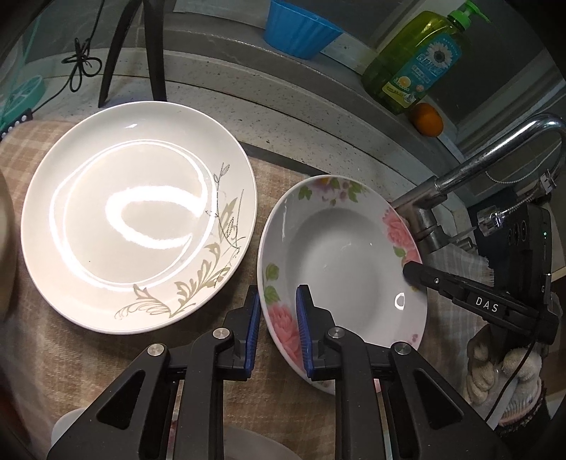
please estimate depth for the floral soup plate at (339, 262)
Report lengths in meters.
~0.180 meters.
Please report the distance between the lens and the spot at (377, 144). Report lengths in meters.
~0.329 meters.
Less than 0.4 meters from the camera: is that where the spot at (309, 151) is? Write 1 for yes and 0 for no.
1
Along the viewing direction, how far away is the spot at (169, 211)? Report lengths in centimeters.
~14.7 centimeters.
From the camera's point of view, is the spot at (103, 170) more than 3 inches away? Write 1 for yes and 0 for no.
1
